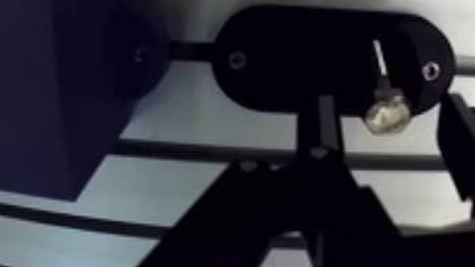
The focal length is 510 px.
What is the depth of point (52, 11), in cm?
14.3
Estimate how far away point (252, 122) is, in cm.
23.2
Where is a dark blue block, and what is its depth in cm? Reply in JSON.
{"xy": [20, 69], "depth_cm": 14.8}
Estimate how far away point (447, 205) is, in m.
0.248
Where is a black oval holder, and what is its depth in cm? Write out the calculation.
Position in the image: (284, 60)
Endpoints: (209, 55), (456, 67)
Size in pixels = √((456 − 209)² + (67 − 55)²) = 247 px
Real size ≈ 10.5 cm
Distance = focal length × real size / size in pixels = 510 × 10.5 / 247 = 21.7 cm
